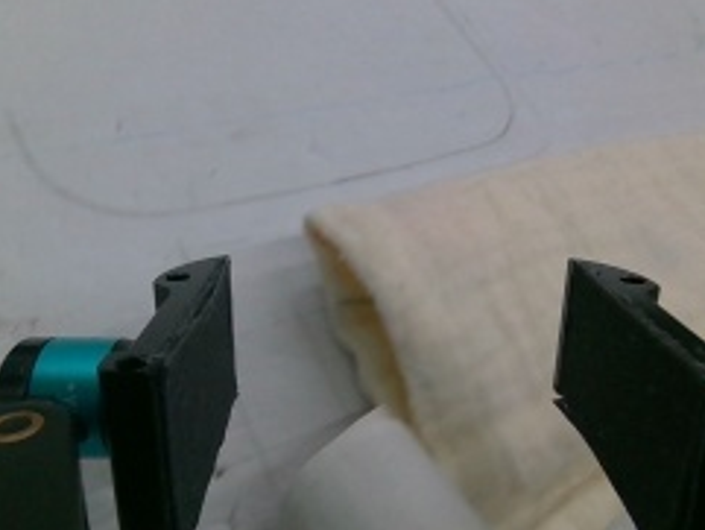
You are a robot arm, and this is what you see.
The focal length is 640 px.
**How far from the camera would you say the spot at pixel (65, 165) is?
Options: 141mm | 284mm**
141mm

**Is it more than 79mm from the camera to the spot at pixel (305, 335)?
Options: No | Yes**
Yes

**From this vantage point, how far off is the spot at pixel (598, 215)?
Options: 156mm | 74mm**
156mm

